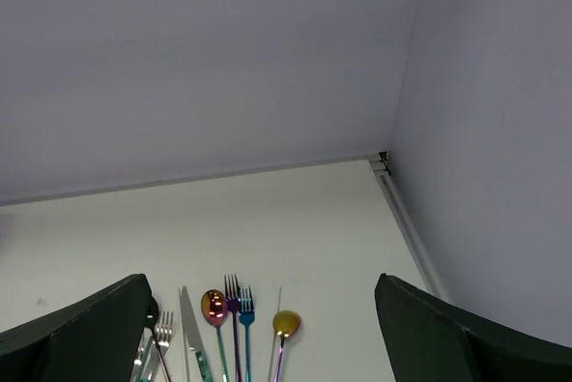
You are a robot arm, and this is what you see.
To be level with the gold-bowled spoon at pixel x=282, y=332, the gripper must still advance 15.9 cm.
To center on the blue fork at pixel x=245, y=357, the arm must translate left.
Depth-wise, along the approach, the blue fork at pixel x=245, y=357 lies in front of the fingers by 13.0 cm.
Compared with the jaws, the gold-bowled spoon at pixel x=282, y=332 is off to the right.
